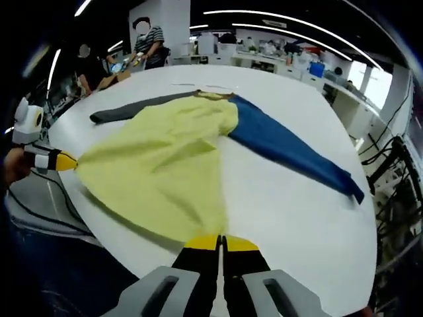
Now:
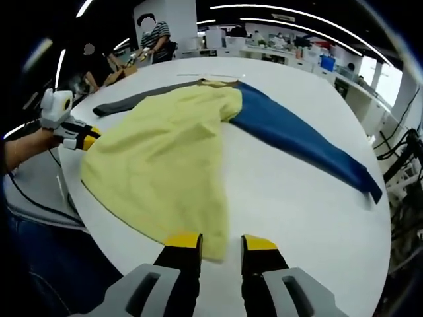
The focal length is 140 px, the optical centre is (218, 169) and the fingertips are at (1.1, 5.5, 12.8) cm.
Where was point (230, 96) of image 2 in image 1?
[227, 111]
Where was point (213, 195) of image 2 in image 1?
[214, 203]
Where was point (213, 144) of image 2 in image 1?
[213, 156]
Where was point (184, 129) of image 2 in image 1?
[185, 142]
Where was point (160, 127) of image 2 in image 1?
[163, 139]
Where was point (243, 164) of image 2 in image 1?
[241, 175]
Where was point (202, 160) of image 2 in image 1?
[205, 172]
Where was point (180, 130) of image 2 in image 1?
[181, 142]
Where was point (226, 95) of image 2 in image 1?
[223, 109]
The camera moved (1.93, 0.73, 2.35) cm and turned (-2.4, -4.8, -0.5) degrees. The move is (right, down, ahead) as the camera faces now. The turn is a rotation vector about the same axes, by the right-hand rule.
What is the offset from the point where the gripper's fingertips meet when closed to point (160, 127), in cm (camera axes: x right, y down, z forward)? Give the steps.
Match in image 1: (163, 139)
Lens distortion: small
With the camera's turn undone = (163, 139) rotated by (2.4, 4.8, 0.5) degrees = (176, 133)
Disparity in x = 176 - 160 = 16 px
Pixels from centre = 176 - 218 = -42 px
Depth = (focal length × move right - pixels from centre × move ahead) / disparity = (140 × 1.93 - (-42) × 2.35) / 16 = (270.2 - (-98.7)) / 16 = 368.9 / 16 = 23.1 cm
Right of the camera ≈ -10.3 cm
Down from the camera ≈ -7.6 cm
From the fingertips = (right, down, depth) - fingertips = (-10.3, -7.6, 23.1) - (1.1, 5.5, 12.8) = (-11.4, -13.1, 10.3) cm
Would the fingertips close on that exact spot? no
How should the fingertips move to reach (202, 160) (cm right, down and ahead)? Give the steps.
Match in image 1: (205, 172)
Lens distortion: small
With the camera's turn undone = (205, 172) rotated by (2.4, 4.8, 0.5) degrees = (217, 166)
Disparity in x = 217 - 202 = 15 px
Pixels from centre = 217 - 218 = -1 px
Depth = (focal length × move right - pixels from centre × move ahead) / disparity = (140 × 1.93 - (-1) × 2.35) / 15 = (270.2 - (-2.35)) / 15 = 272.55 / 15 = 18.2 cm
Right of the camera = (x - centre x) × depth / focal length = (202 - 218) × 18.2 / 140 = -2.1 cm
Down from the camera = (y - centre y) × depth / focal length = (160 - 169) × 18.2 / 140 = -1.2 cm
From the fingertips = (right, down, depth) - fingertips = (-2.1, -1.2, 18.2) - (1.1, 5.5, 12.8) = (-3.2, -6.7, 5.4) cm
Would the fingertips close on that exact spot? no
